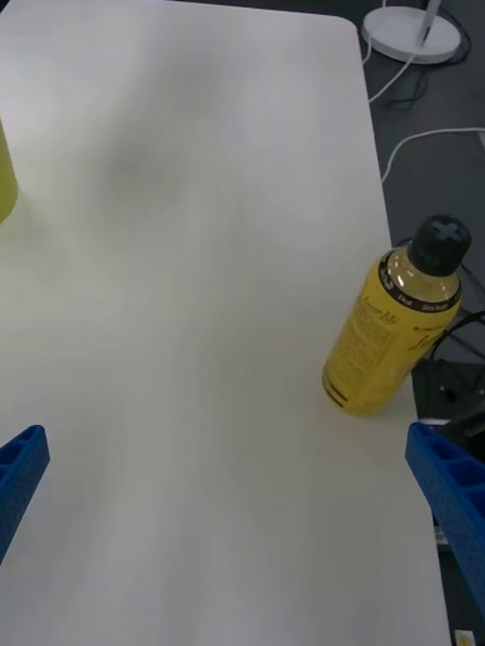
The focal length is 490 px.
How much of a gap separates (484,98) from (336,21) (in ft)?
5.02

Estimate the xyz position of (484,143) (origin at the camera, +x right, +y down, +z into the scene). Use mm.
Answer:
(928, -692, 1865)

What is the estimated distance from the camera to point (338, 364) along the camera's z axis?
1.326 ft

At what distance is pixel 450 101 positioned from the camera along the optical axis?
2000mm

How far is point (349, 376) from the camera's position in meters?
0.40

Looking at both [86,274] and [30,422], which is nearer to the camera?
[30,422]

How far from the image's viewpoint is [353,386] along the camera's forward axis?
402 millimetres

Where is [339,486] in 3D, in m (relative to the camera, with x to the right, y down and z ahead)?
(0.078, 0.132, 0.406)

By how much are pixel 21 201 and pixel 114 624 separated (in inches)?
17.26

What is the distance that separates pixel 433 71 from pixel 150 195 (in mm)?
2049

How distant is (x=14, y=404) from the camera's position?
42.3 cm

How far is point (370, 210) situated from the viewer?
0.58 m

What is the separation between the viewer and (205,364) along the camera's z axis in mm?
457

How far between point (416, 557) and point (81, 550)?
0.825ft

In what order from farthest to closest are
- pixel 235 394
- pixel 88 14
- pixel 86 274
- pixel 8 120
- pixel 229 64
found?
pixel 88 14, pixel 229 64, pixel 8 120, pixel 86 274, pixel 235 394

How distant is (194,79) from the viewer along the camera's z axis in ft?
2.32

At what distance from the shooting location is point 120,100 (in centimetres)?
67.0

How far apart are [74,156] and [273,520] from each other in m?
0.48

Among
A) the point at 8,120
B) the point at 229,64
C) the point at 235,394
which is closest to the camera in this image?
the point at 235,394

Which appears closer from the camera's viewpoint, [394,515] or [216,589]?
[216,589]

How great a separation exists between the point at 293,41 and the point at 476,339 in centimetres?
98.3

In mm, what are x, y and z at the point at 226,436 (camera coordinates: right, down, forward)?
(-14, 96, 422)

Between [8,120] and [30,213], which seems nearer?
[30,213]
